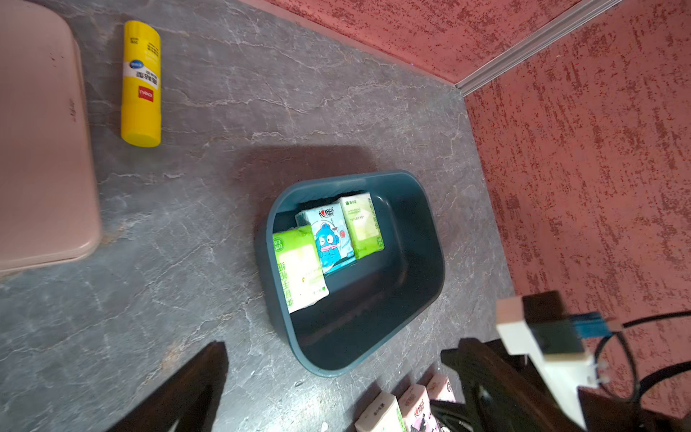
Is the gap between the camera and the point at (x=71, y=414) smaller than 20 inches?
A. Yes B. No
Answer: A
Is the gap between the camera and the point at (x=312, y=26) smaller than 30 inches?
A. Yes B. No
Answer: A
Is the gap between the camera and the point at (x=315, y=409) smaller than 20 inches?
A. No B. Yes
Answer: B
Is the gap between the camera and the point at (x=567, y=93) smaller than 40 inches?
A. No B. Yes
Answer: B
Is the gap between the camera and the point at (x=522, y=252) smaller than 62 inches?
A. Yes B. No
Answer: A
